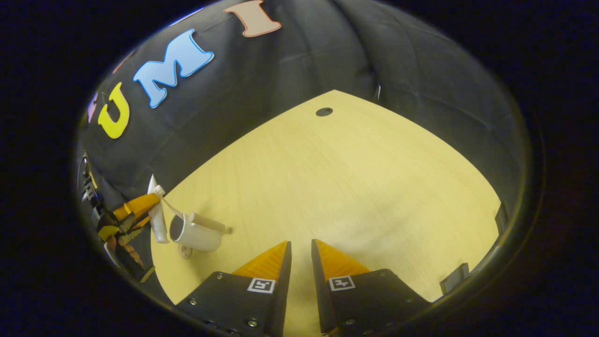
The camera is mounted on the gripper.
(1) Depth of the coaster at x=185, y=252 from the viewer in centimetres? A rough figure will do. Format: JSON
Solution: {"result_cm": 30}
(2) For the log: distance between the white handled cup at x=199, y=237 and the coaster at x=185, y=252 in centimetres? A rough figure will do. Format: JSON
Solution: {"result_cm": 16}
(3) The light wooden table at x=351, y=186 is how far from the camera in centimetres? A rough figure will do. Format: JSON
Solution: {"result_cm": 26}
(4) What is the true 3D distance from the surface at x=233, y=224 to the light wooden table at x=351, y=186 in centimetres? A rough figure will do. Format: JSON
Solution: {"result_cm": 26}
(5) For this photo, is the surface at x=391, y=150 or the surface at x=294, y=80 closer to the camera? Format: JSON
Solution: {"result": "surface at x=391, y=150"}
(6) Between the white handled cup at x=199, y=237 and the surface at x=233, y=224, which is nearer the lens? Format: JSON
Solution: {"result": "white handled cup at x=199, y=237"}
